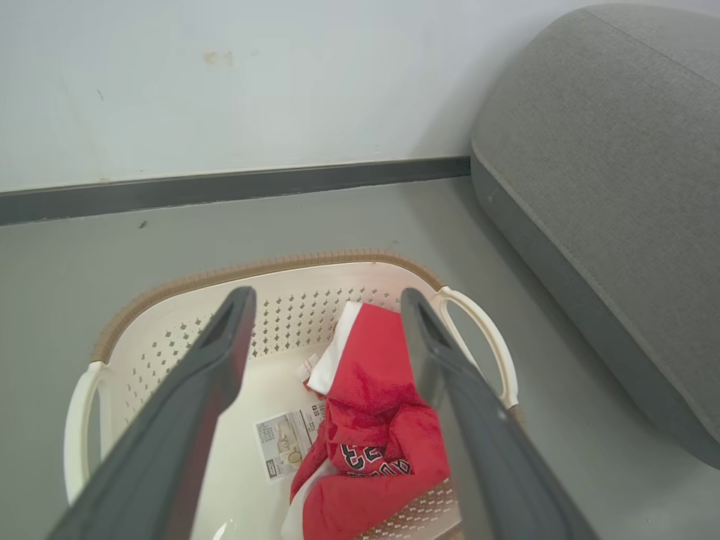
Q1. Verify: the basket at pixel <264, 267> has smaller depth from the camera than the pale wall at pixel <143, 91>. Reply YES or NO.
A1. YES.

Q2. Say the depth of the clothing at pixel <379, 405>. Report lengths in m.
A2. Close to 0.317 m.

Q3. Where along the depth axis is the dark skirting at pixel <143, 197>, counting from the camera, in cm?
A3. Roughly 47.5 cm.

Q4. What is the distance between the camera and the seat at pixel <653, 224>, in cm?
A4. 38.7 cm from the camera.

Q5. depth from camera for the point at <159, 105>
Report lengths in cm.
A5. It's about 40.0 cm away.

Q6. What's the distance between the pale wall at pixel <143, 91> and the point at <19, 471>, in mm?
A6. approx 403 mm

